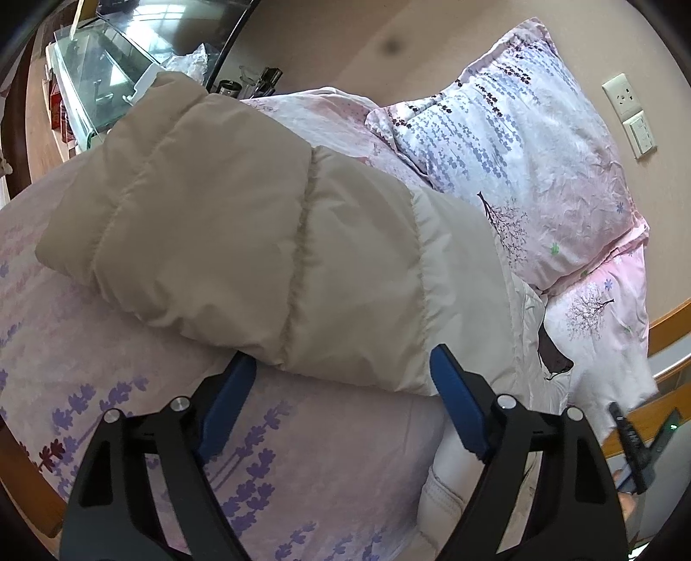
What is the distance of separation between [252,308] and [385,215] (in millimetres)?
127

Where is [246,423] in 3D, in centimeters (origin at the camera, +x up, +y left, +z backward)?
(-7.0, 4.9, -11.3)

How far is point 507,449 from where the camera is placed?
51 mm

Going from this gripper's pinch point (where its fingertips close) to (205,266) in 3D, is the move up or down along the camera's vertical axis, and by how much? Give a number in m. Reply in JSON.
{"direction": "up", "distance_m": 0.042}

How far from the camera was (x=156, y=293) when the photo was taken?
9.1cm

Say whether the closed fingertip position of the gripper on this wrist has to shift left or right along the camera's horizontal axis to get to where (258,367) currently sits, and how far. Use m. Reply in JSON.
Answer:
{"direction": "left", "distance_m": 0.045}

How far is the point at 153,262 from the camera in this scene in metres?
0.090

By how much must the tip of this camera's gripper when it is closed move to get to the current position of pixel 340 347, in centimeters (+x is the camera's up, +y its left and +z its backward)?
(0.1, 0.2, -0.6)

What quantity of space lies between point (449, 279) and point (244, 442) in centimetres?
18.4

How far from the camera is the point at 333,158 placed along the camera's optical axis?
198mm

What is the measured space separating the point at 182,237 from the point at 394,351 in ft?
0.424

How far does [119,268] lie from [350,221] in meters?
0.139

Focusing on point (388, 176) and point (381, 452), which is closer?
point (381, 452)

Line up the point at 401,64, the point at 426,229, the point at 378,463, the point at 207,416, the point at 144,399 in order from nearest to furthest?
the point at 207,416 < the point at 144,399 < the point at 378,463 < the point at 426,229 < the point at 401,64

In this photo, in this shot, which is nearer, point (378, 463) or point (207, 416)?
point (207, 416)

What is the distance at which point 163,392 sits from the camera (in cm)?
9.5

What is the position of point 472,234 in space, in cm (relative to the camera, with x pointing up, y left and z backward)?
(4.7, -12.5, -23.8)

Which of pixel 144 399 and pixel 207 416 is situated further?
pixel 144 399

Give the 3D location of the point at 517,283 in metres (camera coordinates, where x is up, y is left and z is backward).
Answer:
(-0.001, -0.286, -0.375)

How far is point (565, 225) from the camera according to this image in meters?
0.341

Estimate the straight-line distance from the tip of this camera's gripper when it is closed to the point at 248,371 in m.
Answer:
0.049

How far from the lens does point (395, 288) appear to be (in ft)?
0.566

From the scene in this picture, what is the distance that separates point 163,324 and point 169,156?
0.258ft

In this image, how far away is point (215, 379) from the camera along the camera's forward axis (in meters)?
0.078

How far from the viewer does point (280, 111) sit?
0.777ft

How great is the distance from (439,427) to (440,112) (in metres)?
0.427

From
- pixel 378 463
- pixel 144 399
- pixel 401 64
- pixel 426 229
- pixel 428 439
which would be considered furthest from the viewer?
pixel 401 64
